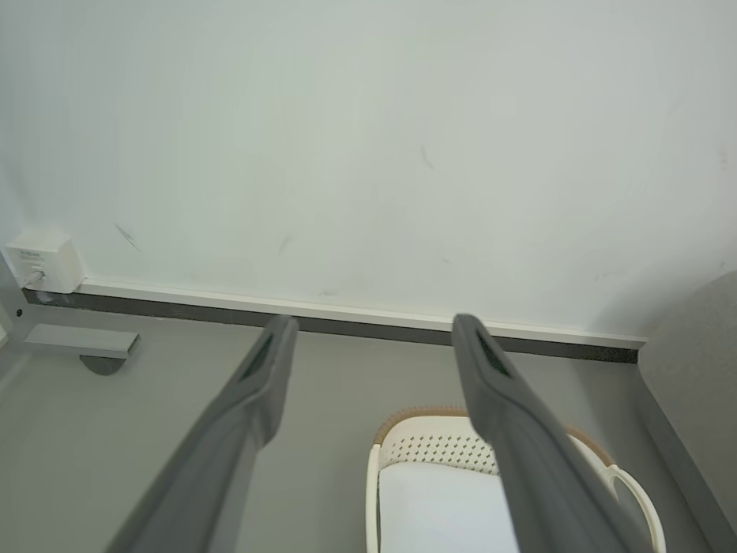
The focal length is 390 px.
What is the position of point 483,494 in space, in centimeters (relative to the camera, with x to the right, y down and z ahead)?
(15.3, 29.0, 49.5)

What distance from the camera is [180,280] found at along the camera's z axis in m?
0.706

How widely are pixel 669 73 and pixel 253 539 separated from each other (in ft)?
2.634

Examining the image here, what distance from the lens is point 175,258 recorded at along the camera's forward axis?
2.231 ft

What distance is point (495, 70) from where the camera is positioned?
1.655 feet

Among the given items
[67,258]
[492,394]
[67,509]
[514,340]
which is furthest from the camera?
[514,340]

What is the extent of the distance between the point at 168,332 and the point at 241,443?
74.6cm

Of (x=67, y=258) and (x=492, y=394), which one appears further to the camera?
(x=67, y=258)

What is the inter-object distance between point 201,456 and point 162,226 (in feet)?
2.201

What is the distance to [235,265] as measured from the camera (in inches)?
27.01

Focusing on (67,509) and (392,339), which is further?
(392,339)

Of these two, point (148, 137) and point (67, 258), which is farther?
point (67, 258)

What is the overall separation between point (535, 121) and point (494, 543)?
0.549 meters

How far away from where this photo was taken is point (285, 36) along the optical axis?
48.7 centimetres

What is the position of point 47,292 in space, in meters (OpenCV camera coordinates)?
(-0.610, 0.030, 0.710)

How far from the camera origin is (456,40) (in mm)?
486

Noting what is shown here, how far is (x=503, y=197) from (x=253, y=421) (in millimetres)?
596

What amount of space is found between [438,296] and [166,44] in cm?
56.0

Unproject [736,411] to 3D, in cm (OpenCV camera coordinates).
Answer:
(46.5, 17.0, 46.2)

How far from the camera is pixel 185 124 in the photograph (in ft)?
1.803

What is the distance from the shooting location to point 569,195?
59.9cm

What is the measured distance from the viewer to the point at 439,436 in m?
0.498

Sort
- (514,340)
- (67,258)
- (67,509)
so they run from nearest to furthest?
(67,509)
(67,258)
(514,340)
